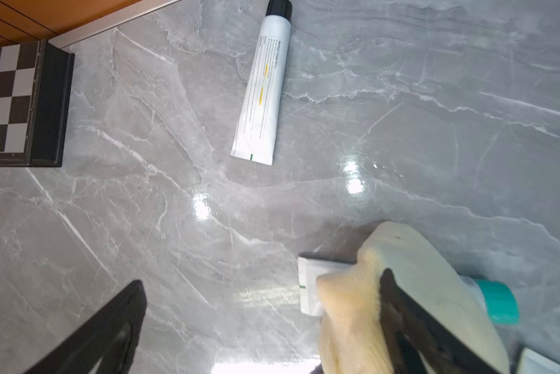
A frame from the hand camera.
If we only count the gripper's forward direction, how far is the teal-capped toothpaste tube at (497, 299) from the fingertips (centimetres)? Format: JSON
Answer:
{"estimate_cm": 5.4}
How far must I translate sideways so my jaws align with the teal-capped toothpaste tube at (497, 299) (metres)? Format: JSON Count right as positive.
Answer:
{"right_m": 0.177}
